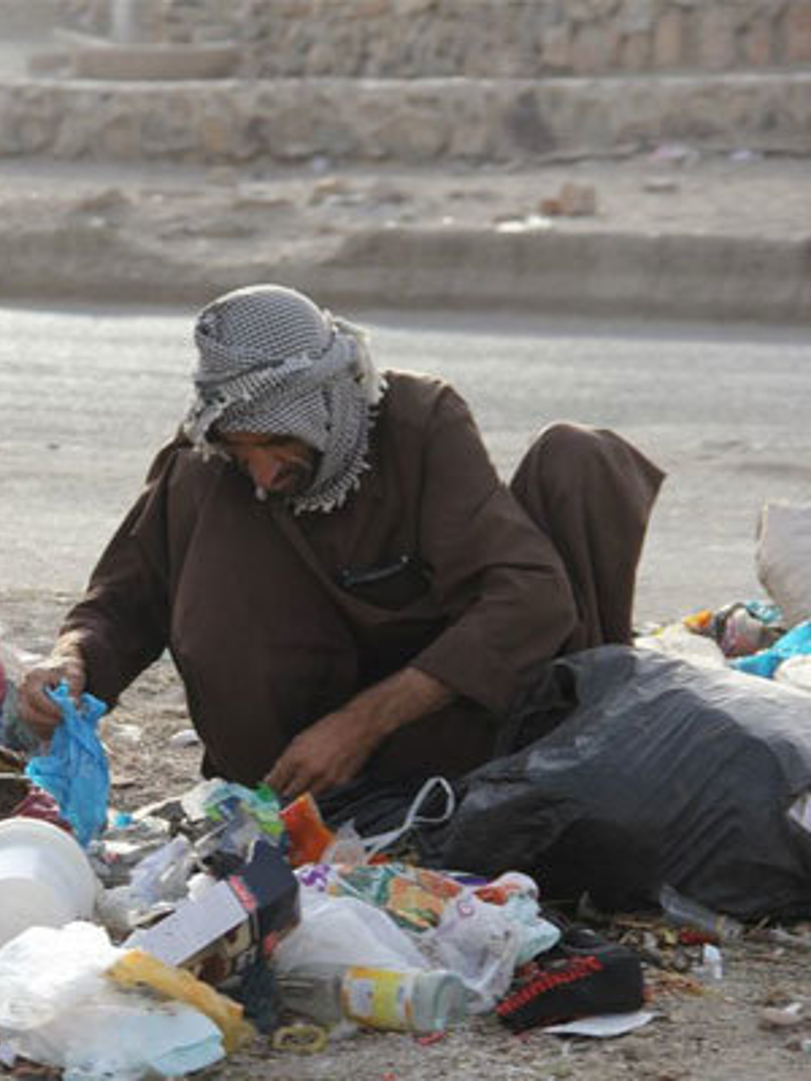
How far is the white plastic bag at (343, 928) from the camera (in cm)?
719.8
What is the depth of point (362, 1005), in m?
7.041
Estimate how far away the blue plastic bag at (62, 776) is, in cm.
838.5
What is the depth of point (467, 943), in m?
7.240
